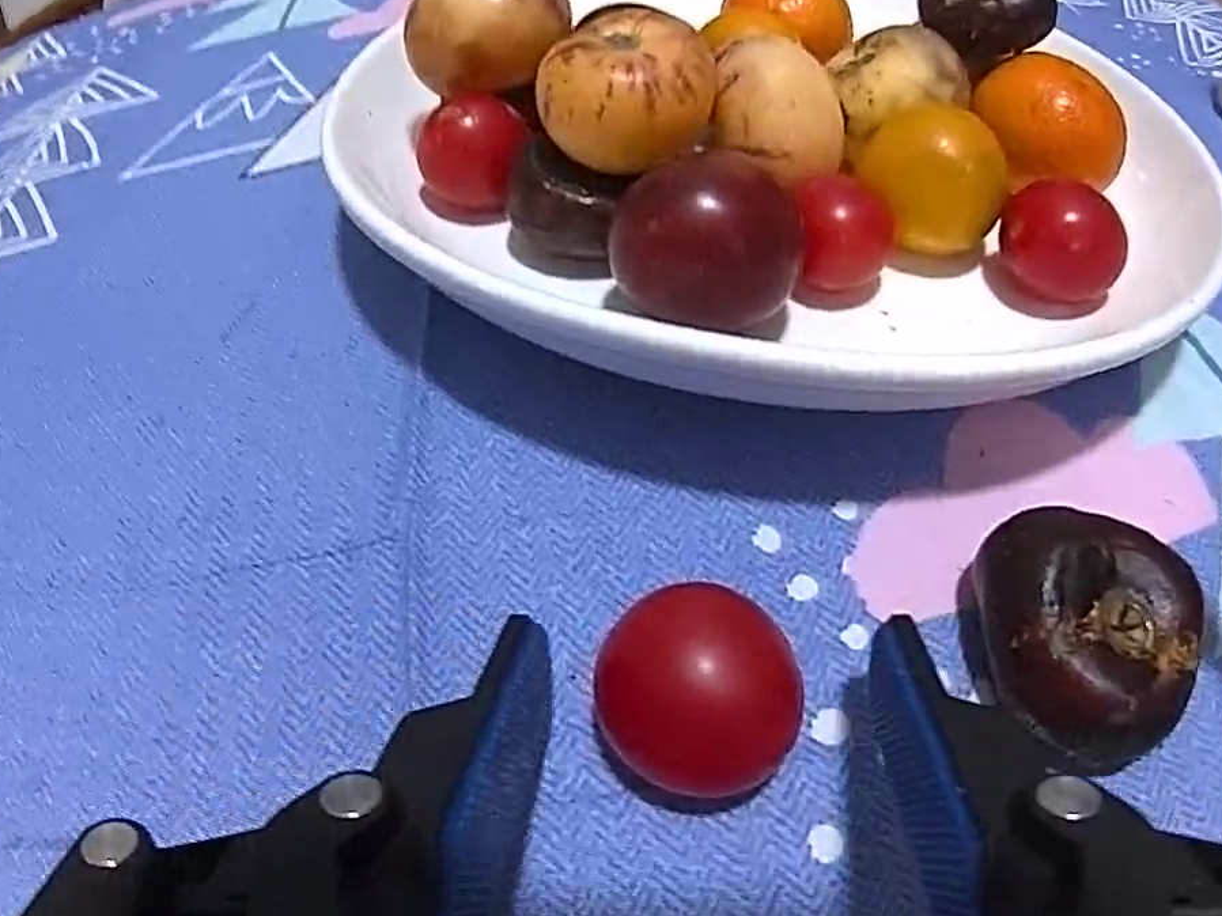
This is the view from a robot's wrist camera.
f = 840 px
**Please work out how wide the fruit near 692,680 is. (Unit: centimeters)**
2.9 cm

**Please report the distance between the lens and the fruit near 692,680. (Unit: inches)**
4.3 in

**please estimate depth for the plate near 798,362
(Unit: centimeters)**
13.1 cm

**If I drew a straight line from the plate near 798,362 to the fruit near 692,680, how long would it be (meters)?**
0.052 m

